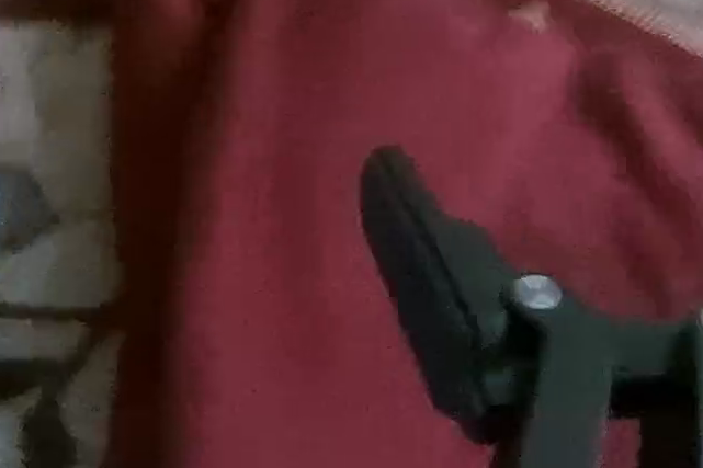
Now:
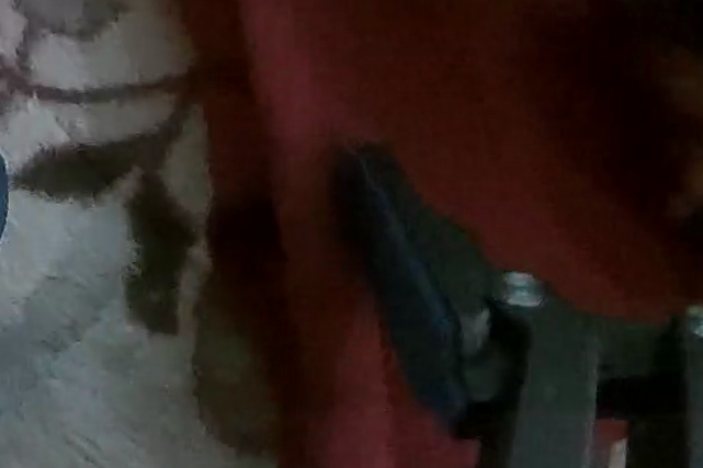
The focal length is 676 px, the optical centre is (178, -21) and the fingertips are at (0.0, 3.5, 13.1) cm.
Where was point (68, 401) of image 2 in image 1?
out of view
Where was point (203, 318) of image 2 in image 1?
out of view
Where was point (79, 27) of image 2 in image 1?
[11, 234]
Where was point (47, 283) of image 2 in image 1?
out of view
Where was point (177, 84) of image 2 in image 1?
[92, 316]
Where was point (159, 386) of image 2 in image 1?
out of view
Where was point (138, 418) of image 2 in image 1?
out of view
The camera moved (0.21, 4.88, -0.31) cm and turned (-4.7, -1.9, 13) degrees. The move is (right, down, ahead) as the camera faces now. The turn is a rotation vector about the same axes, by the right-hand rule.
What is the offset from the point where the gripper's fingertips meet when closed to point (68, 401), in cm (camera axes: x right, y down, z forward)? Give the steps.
Same point in image 1: out of view, so can't triangulate
Depth by eye ≈ 11.6 cm
Right of the camera ≈ -2.2 cm
Down from the camera ≈ 8.5 cm
From the fingertips = (right, down, depth) - fingertips = (-2.2, 8.5, 11.6) - (0.0, 3.5, 13.1) = (-2.2, 5.0, -1.5) cm
If I closed now, would that point be between the fingertips? no
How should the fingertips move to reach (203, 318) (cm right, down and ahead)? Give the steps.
Same point in image 1: out of view, so can't triangulate
Depth by eye ≈ 12.9 cm
Right of the camera ≈ 0.5 cm
Down from the camera ≈ 7.1 cm
From the fingertips = (right, down, depth) - fingertips = (0.5, 7.1, 12.9) - (0.0, 3.5, 13.1) = (0.5, 3.6, -0.2) cm
If I closed now, would that point be between the fingertips? no
